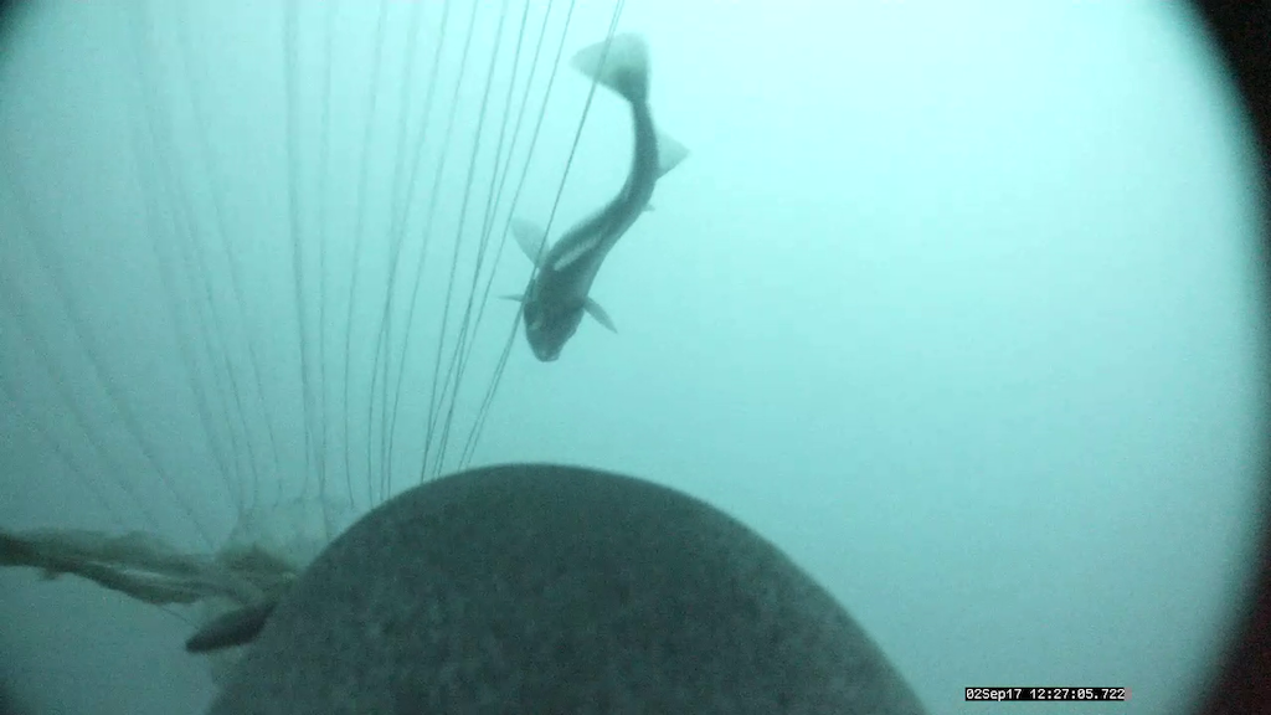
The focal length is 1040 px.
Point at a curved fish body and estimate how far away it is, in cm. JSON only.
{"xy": [610, 222], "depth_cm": 108.1}
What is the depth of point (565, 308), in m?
1.092
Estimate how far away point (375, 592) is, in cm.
81.0
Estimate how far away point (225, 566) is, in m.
1.128
